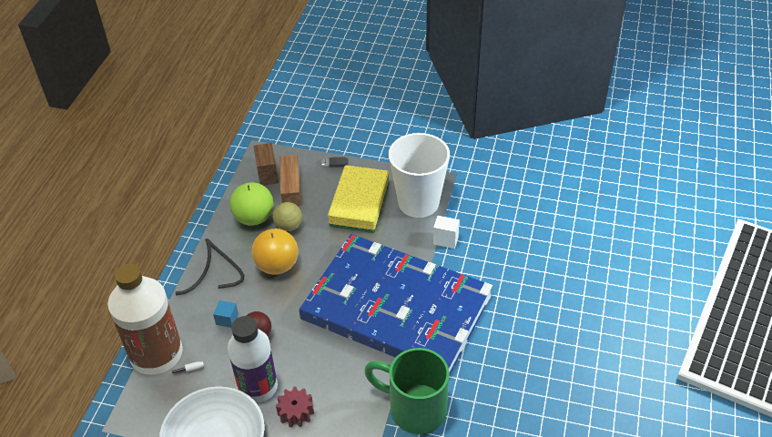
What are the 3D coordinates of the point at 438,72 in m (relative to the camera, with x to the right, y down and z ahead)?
(0.091, -0.254, 1.586)

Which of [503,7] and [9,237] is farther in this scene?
[9,237]

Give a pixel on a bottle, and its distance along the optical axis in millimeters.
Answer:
(144,321), 1102 millimeters

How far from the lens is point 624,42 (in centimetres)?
164.0

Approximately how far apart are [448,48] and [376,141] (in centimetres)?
19.4

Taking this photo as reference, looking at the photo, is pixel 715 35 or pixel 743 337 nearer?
pixel 743 337

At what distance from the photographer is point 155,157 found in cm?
261.0

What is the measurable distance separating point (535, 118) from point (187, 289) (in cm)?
61.7

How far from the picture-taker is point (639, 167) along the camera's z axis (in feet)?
4.676

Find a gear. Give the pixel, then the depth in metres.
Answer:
[295, 407], 1.123 metres

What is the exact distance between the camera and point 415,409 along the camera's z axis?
1.075 metres

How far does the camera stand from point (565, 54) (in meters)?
1.396

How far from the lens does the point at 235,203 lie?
1321 mm

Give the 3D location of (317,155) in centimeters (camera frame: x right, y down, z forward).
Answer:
(-11.0, -10.1, 145.6)

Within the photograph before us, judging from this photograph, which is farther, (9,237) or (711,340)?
(9,237)

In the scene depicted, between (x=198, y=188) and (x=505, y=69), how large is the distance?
1343 mm

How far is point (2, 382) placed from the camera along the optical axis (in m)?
2.106

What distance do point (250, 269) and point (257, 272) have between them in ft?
0.036

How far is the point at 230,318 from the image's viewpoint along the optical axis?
1.216m
